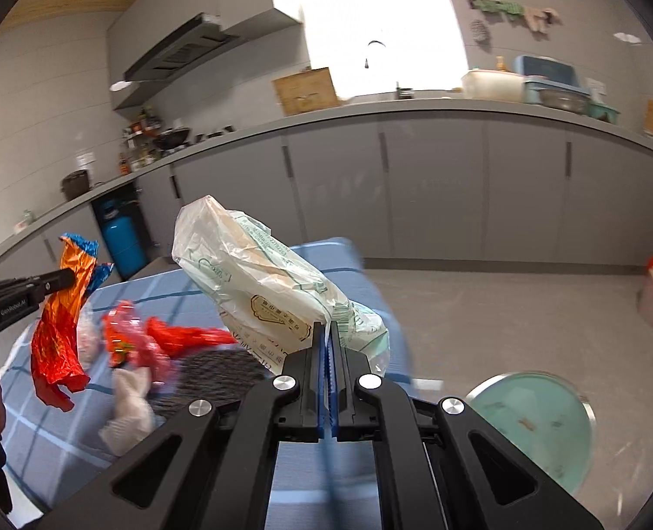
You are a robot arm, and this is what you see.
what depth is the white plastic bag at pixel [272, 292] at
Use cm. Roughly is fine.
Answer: 13
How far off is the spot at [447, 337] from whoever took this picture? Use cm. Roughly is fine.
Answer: 87
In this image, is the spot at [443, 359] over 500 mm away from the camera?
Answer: yes
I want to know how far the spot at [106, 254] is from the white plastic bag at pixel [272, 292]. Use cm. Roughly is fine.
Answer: 188
